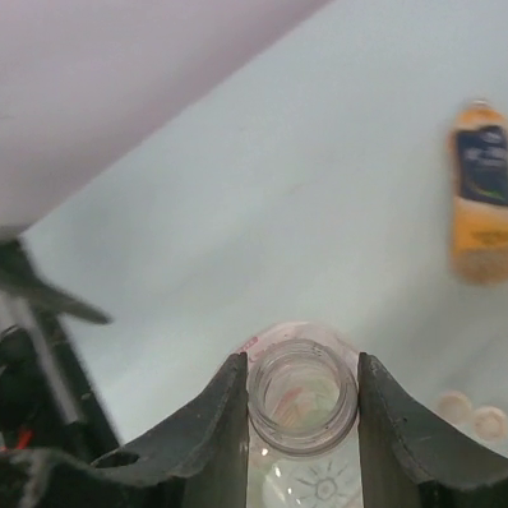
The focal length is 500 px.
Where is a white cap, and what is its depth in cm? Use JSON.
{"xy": [490, 421], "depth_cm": 42.1}
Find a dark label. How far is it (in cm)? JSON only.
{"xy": [485, 181], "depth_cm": 46.1}
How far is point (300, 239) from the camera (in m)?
0.56
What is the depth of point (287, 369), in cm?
15.2
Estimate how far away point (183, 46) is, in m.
0.71
